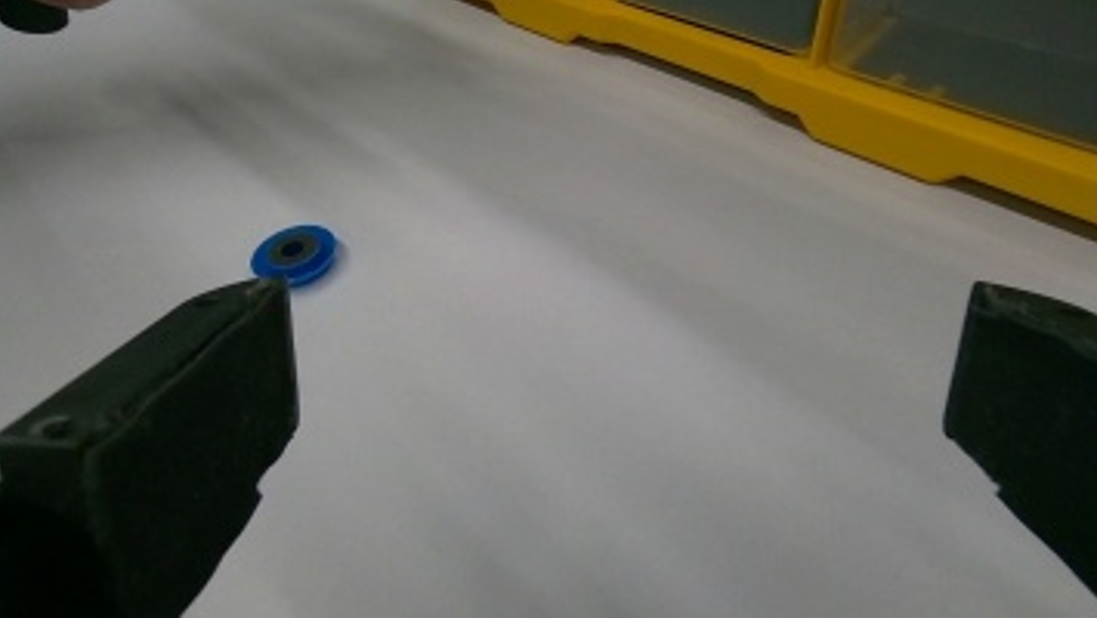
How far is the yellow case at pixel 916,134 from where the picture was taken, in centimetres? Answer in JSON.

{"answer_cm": 24.2}

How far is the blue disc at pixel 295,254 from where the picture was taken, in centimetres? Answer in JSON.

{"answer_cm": 23.8}

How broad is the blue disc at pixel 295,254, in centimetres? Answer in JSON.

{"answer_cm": 2.8}

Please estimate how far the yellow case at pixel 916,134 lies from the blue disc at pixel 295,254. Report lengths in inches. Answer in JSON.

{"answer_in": 8.9}

